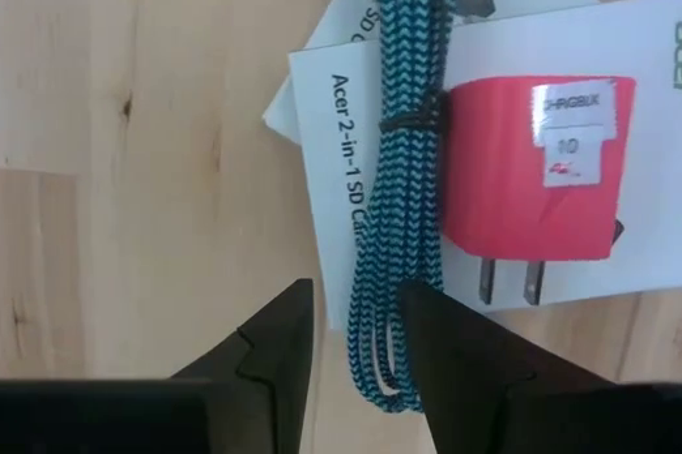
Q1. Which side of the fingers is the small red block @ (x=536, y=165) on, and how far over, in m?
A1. Around 0.033m to the right.

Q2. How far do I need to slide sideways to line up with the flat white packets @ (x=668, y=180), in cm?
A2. Something like 8.9cm to the right.

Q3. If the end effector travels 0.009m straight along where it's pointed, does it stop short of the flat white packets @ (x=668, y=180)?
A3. Yes

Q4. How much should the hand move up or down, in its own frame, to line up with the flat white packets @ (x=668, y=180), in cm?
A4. You'd move 2.4cm up.

